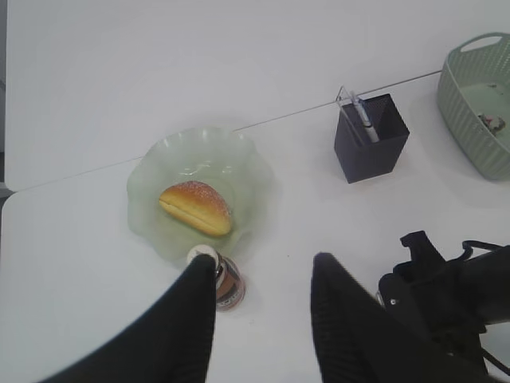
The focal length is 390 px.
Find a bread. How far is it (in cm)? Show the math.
Position in the image: (195, 207)
Edge pixels: (166, 188), (231, 223)
Span in pixels = √((231 - 166)² + (223 - 188)²) = 74 px
True span ≈ 10.8 cm
Depth = focal length × true span / span in pixels = 390 × 10.8 / 74 = 56.9 cm
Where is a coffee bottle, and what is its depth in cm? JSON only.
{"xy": [229, 288], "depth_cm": 46.2}
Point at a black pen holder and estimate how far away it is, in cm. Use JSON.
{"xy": [374, 147], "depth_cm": 52.3}
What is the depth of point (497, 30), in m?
0.723
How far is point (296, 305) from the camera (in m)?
0.534
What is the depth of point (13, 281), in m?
0.592
